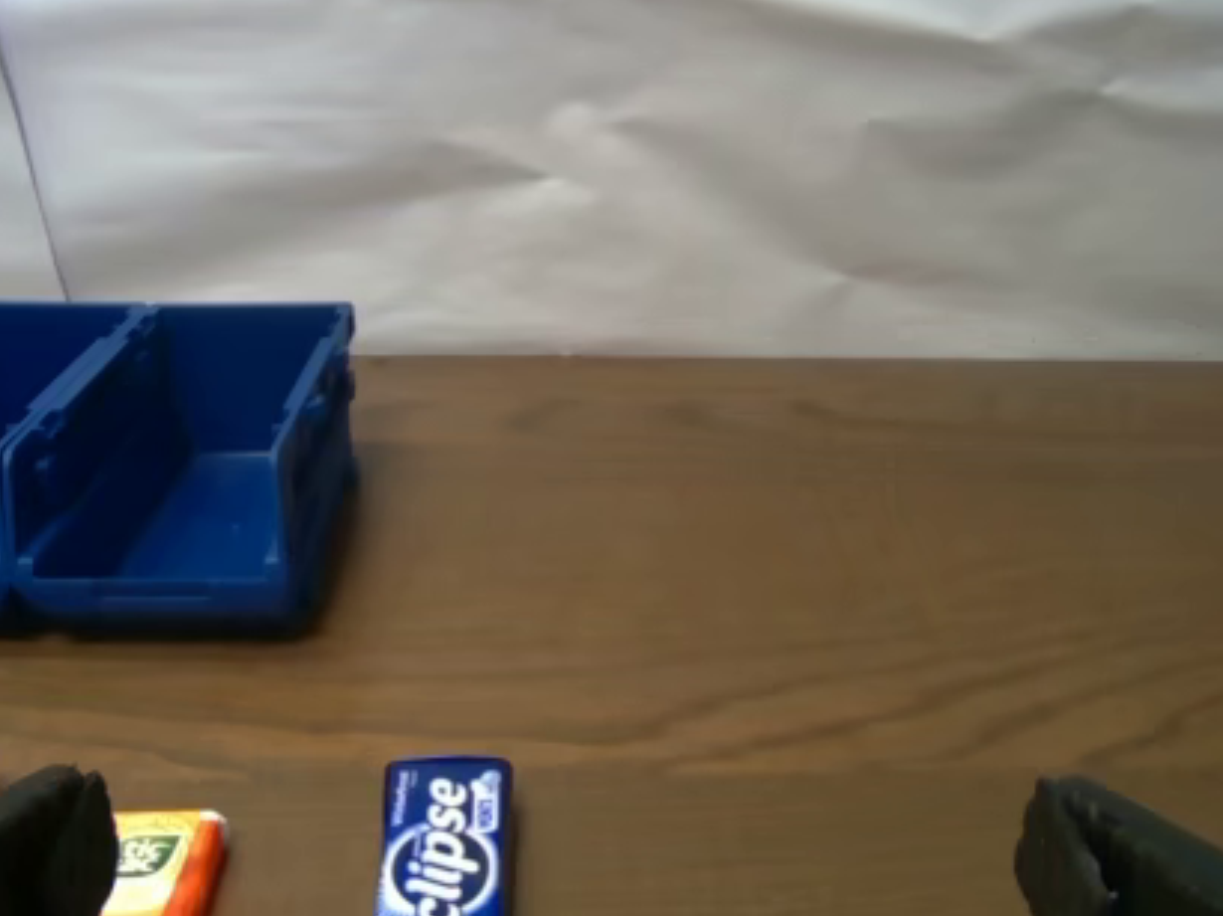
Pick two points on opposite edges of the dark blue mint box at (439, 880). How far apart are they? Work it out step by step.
Physical span ≈ 3.5 cm
Endpoints: (380, 880), (508, 880)
Span in pixels = 508 − 380 = 128 px
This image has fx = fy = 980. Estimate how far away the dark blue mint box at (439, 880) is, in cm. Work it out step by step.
Depth = focal length × physical span / span in pixels = 980 × 3.5 / 128 = 26.8 cm
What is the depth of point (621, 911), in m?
0.280
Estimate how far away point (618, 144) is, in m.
0.557
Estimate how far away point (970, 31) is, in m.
0.526
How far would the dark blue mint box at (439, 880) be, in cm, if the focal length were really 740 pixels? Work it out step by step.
Depth = focal length × physical span / span in pixels = 740 × 3.5 / 128 = 20.2 cm
